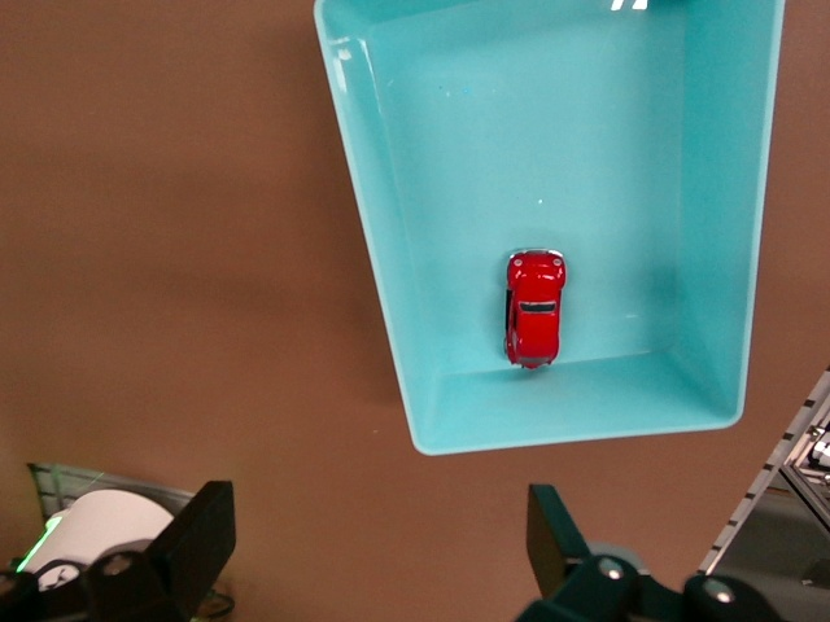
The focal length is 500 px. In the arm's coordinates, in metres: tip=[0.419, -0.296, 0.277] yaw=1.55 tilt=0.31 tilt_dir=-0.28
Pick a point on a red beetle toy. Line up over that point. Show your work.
Red beetle toy: pixel (534, 271)
Going straight down, the gripper lands at: (428, 248)
Offset right in the image ≈ 0.086 m
Offset up in the image ≈ -0.010 m
Image right, in the arm's axes = (cos(yaw), sin(yaw)) = (cos(1.55), sin(1.55)) = (0.021, 1.000)
Image up, in the arm's axes = (-sin(yaw), cos(yaw)) = (-1.000, 0.021)
Move = offset right × image right + offset up × image up = 0.086 × (0.021, 1.000) + (-0.010) × (-1.000, 0.021) = (0.012, 0.086) m
Goal = tip + move = (0.419, -0.296) + (0.012, 0.086) = (0.431, -0.210) m
Distance to move = √(0.012² + 0.086²) = 0.087 m
Lined up before the move (within 0.02 m)? 0.087 ≥ 0.02, so no
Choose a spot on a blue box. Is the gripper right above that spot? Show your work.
Blue box: pixel (594, 130)
Going straight down, the gripper lands at: (428, 248)
Offset right in the image ≈ 0.126 m
Offset up in the image ≈ 0.094 m
Image right, in the arm's axes = (cos(yaw), sin(yaw)) = (cos(1.55), sin(1.55)) = (0.021, 1.000)
Image up, in the arm's axes = (-sin(yaw), cos(yaw)) = (-1.000, 0.021)
Move = offset right × image right + offset up × image up = 0.126 × (0.021, 1.000) + 0.094 × (-1.000, 0.021) = (-0.091, 0.128) m
Goal = tip + move = (0.419, -0.296) + (-0.091, 0.128) = (0.328, -0.168) m
Distance to move = √((-0.091)² + 0.128²) = 0.157 m
Lined up (within 0.02 m)? 0.157 ≥ 0.02, so no
